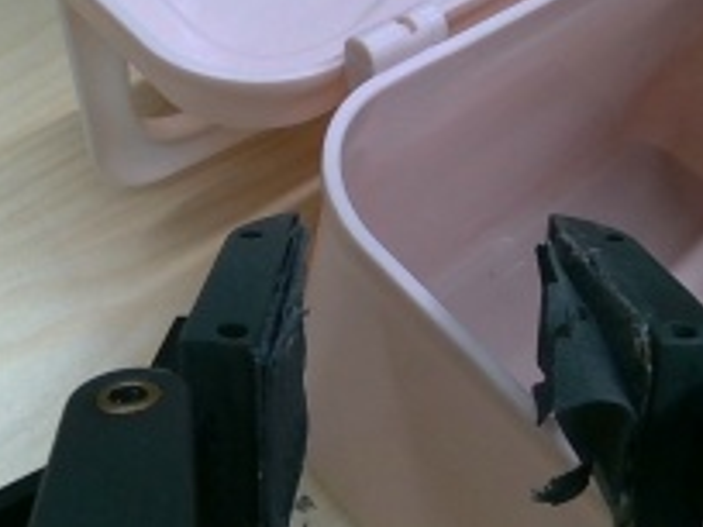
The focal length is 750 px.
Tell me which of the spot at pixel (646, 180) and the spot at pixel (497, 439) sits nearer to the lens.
The spot at pixel (497, 439).
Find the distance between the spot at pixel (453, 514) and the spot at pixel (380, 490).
1.2 in.
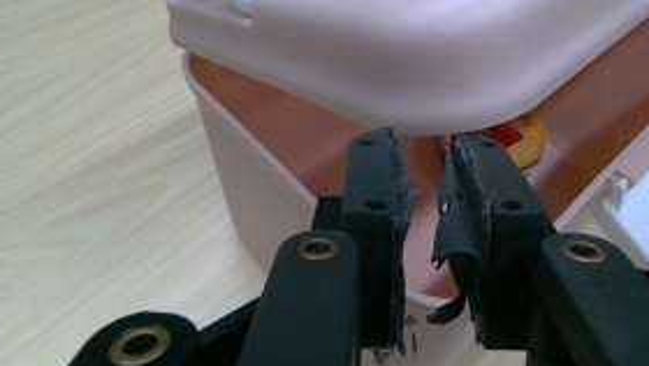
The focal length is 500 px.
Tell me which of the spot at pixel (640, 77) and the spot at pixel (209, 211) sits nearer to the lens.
The spot at pixel (640, 77).
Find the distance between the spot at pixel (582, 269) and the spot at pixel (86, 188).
12.5 in.
